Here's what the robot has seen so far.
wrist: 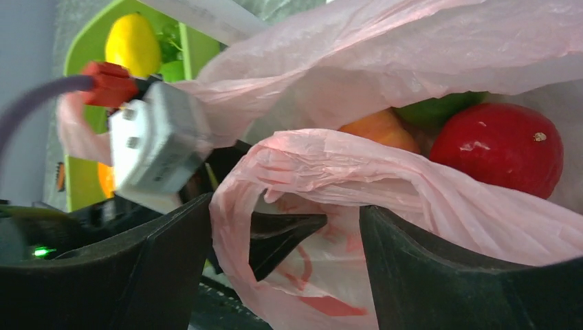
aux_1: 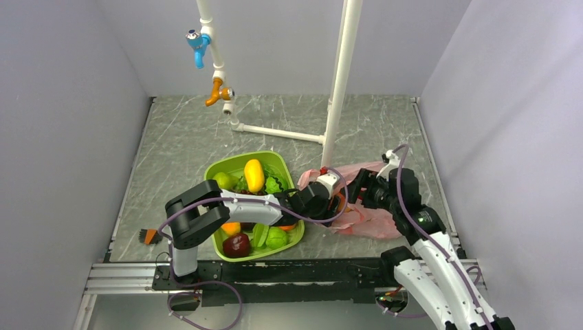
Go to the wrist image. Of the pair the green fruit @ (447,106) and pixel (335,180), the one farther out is the green fruit @ (447,106).
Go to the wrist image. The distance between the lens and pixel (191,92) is 17.2 cm.
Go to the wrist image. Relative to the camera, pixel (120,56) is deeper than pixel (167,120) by 20.8 cm.
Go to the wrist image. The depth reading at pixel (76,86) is 12.9 cm.
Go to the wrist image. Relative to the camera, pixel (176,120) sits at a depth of 13.4 cm.
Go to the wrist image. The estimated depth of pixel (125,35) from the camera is 33.8 cm.
